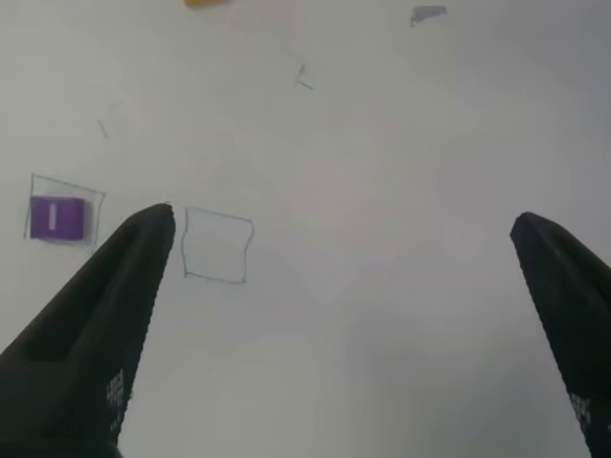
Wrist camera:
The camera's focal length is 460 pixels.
How much distance separates the camera from the point at x=7, y=131?
=> 32.4cm
From this vantage point, how far off is the point at x=20, y=9?
=> 32.4cm
Is the separation between the point at x=24, y=421 and the camera under 9.4cm? True or false?
=> True
What's the camera depth reading for the point at x=0, y=272?
=> 32.6cm
Could you estimate how far the point at x=228, y=436 is from the camera?
=> 34.2cm
How far does the point at x=505, y=219 lie from the point of view of this shot?
=> 35.4cm
Find the distance between the point at x=482, y=349 and the camera.
=> 35.5cm
